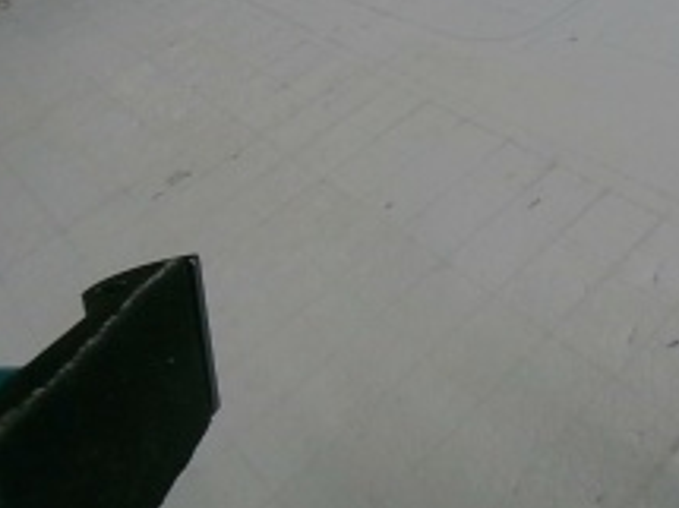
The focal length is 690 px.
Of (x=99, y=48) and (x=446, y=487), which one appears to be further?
(x=99, y=48)

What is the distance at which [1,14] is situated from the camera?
40.7cm

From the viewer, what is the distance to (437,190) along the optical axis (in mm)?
209

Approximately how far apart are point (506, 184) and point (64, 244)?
148 mm

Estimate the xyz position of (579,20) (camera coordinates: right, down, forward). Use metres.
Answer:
(0.090, -0.089, 0.247)

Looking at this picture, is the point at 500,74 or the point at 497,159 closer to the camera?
the point at 497,159

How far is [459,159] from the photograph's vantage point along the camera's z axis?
216mm

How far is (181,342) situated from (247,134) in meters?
0.18

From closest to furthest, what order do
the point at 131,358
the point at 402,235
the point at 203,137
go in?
the point at 131,358 < the point at 402,235 < the point at 203,137

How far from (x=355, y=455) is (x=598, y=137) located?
0.395 feet

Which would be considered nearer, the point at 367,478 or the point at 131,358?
the point at 131,358

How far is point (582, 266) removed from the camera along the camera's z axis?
6.80 inches

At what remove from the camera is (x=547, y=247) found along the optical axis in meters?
0.18

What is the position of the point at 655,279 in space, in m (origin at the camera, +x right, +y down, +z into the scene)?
(0.080, 0.006, 0.163)

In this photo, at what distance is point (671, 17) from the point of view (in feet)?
0.76

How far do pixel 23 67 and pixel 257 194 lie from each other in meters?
0.18

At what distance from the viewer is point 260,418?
0.17 metres

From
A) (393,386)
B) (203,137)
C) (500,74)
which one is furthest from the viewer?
(203,137)

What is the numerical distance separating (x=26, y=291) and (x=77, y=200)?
0.04 metres

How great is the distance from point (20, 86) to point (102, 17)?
57 millimetres

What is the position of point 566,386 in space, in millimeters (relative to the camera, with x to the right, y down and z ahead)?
(52, 31, 152)

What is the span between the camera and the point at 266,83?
279 mm

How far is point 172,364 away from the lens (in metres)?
0.09
